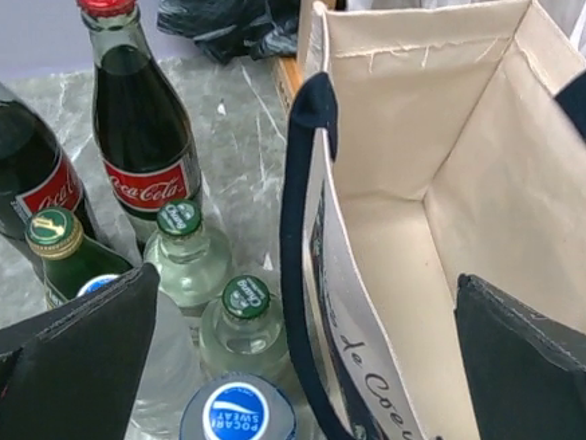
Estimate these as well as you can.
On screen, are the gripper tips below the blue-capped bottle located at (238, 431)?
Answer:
No.
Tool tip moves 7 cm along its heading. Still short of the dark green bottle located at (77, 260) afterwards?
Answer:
yes
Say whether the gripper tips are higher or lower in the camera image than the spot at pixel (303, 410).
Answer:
The gripper tips are higher in the camera image.
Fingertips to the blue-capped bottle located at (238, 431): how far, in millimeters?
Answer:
The blue-capped bottle located at (238, 431) is 116 mm away.
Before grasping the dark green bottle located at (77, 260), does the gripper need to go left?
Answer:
yes
